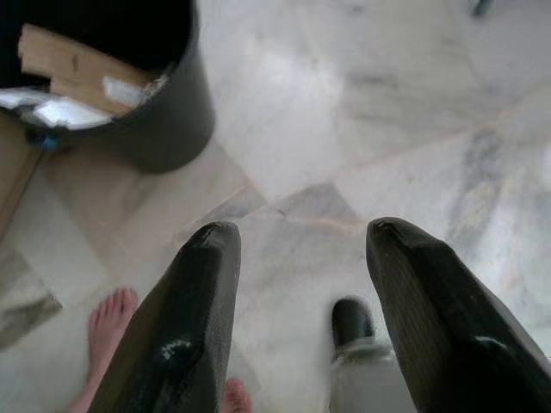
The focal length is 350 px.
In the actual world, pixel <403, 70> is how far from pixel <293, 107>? approximately 257mm
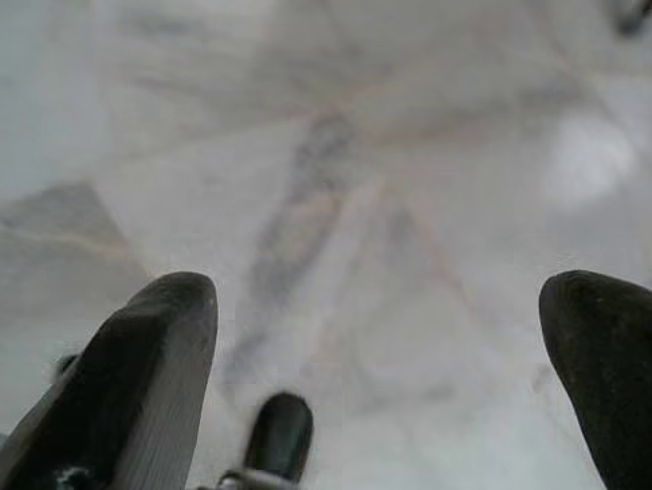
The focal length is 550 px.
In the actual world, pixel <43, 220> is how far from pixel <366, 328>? approximately 442mm
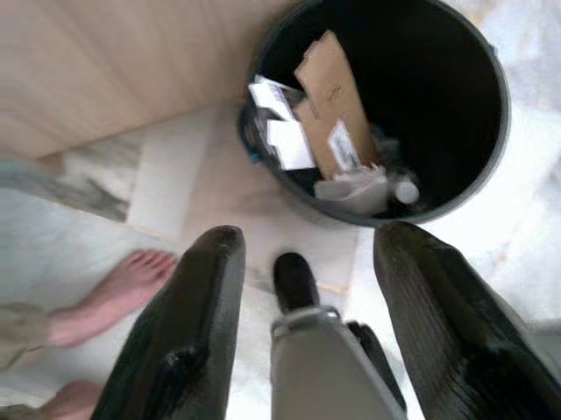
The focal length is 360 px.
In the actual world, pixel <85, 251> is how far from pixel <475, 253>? approximately 734mm
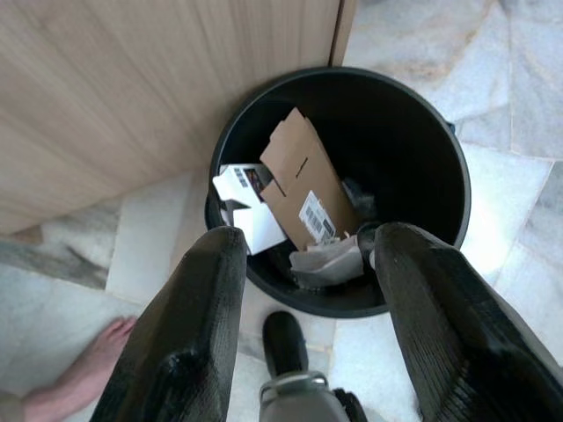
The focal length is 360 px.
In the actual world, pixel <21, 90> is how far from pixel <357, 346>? approximately 595mm
